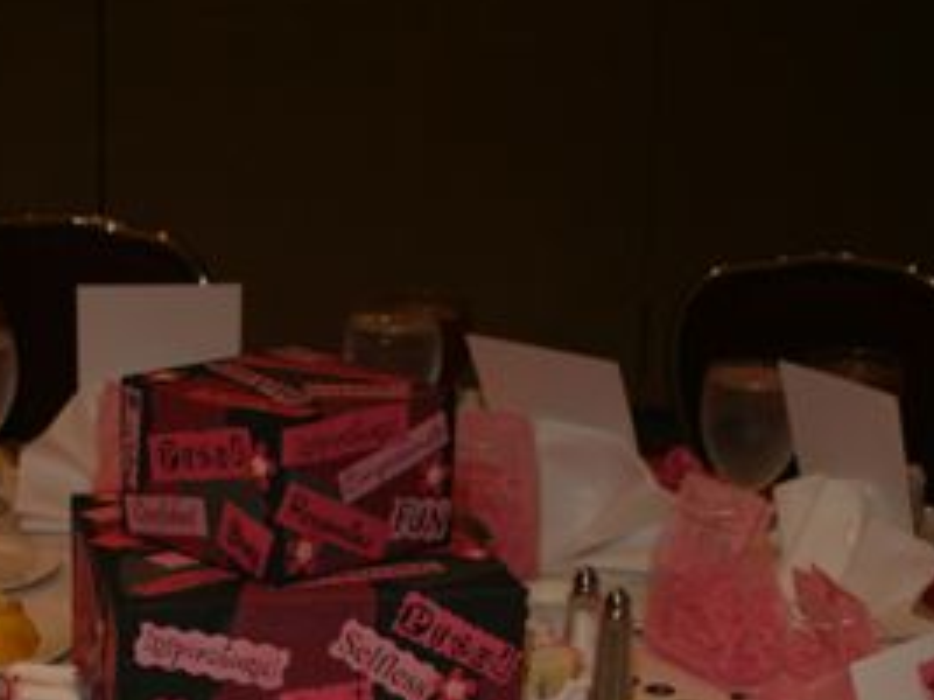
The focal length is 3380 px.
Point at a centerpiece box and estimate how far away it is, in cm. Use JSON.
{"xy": [295, 666], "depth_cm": 193.2}
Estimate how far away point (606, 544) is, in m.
2.381
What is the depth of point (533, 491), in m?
2.326
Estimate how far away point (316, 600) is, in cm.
192.6
